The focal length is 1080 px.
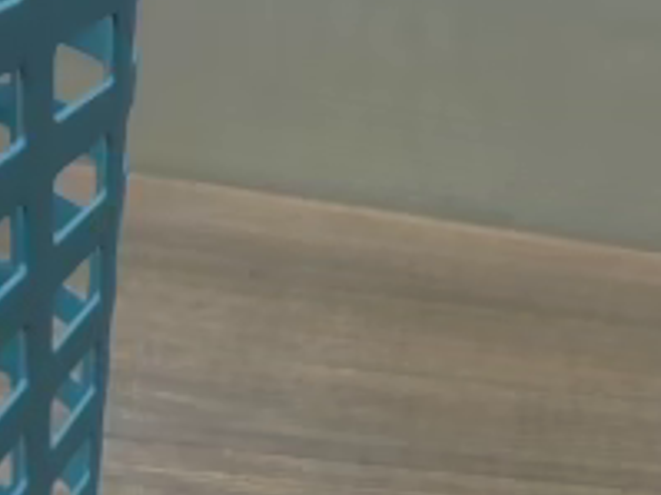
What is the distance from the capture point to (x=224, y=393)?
17.74 inches

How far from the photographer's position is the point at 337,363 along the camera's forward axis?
1.565 feet

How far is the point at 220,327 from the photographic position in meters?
0.501

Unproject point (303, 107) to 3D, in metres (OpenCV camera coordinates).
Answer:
(-0.013, -0.078, 0.635)

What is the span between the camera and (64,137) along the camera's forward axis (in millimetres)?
200

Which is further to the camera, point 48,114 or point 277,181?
point 277,181

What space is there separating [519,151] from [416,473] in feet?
0.867

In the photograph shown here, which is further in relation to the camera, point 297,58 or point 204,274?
point 297,58

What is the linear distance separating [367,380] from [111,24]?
0.922 ft

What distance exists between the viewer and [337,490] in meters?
0.396

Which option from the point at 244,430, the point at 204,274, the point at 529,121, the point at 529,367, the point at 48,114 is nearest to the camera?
the point at 48,114

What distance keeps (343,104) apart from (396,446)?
261 mm

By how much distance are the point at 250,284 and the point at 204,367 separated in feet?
0.263

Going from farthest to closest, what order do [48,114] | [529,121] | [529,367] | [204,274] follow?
1. [529,121]
2. [204,274]
3. [529,367]
4. [48,114]

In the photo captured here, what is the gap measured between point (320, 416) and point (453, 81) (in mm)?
247

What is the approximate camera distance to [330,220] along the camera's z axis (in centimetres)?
61.2

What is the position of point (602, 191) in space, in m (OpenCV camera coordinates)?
(0.158, -0.033, 0.616)

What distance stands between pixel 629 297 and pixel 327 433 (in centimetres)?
20.6

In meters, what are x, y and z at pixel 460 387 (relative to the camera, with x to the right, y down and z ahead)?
(0.057, 0.061, 0.465)

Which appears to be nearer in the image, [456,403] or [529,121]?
[456,403]

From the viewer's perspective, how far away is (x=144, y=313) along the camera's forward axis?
0.507 metres

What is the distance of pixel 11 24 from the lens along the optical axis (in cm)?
17.0

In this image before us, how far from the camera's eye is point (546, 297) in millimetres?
546
